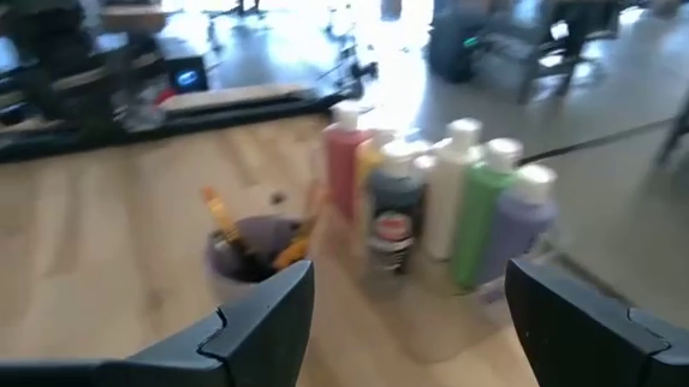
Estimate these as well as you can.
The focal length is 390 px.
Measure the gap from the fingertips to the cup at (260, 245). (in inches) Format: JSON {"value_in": 9.1}
